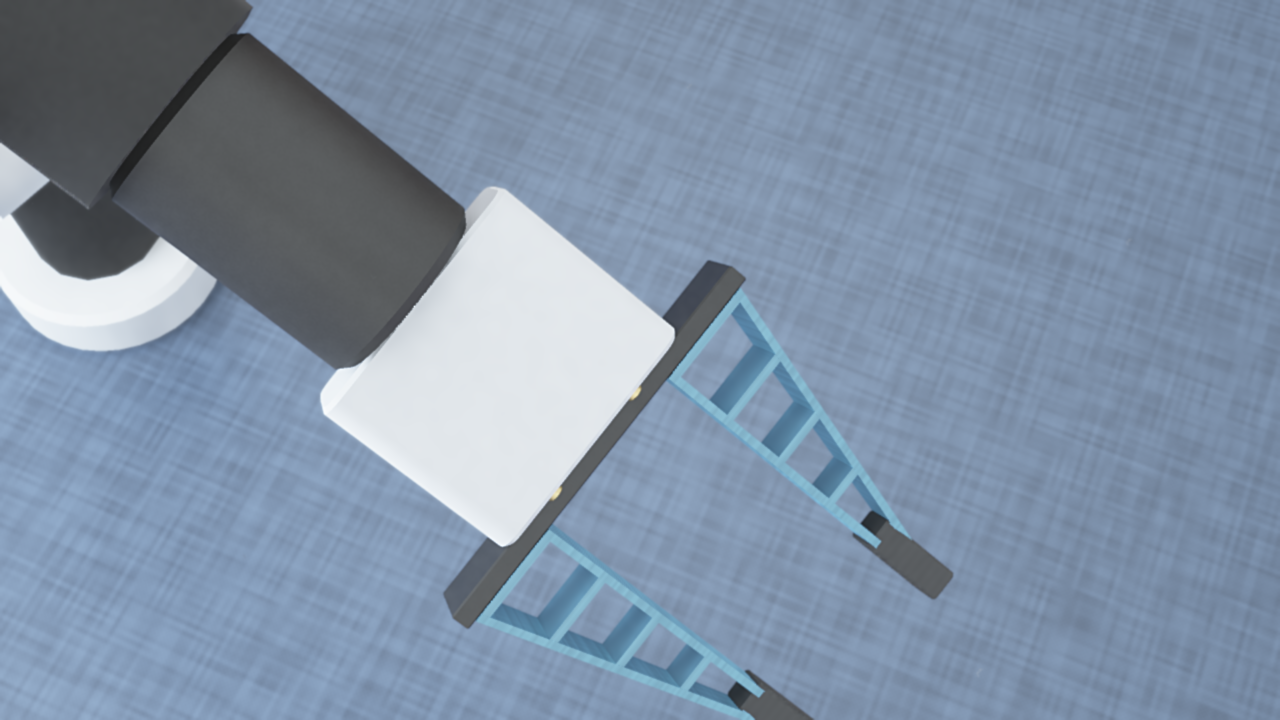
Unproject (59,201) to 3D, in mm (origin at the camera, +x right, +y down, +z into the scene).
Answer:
(-264, -72, 728)

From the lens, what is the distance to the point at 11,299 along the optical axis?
0.798 meters

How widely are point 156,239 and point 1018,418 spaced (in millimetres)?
438

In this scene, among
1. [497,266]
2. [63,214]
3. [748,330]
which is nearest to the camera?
[497,266]

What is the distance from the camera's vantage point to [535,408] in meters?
0.419

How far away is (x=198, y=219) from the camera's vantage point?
0.387 metres

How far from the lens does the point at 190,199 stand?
38.5 centimetres

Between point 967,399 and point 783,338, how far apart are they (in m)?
0.097

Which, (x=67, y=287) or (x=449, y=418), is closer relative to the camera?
(x=449, y=418)

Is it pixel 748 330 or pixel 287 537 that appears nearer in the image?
pixel 748 330

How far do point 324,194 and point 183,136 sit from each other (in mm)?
35

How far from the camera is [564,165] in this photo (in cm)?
86.1

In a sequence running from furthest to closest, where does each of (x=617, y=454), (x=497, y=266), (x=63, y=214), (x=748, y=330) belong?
(x=617, y=454), (x=63, y=214), (x=748, y=330), (x=497, y=266)

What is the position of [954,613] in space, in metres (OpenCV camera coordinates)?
(0.147, 0.119, 0.751)

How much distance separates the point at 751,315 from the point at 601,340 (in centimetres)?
4.3

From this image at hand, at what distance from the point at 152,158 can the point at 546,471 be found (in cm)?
12.6

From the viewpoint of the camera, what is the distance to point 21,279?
79.2 centimetres

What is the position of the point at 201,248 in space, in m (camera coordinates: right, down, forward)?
(-0.108, -0.027, 0.394)

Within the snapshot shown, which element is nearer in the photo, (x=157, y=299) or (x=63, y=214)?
(x=63, y=214)

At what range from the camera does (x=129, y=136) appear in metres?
0.372

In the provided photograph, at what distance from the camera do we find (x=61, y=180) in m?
0.387

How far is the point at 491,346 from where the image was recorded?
0.414 metres

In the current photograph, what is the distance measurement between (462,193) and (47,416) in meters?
0.239
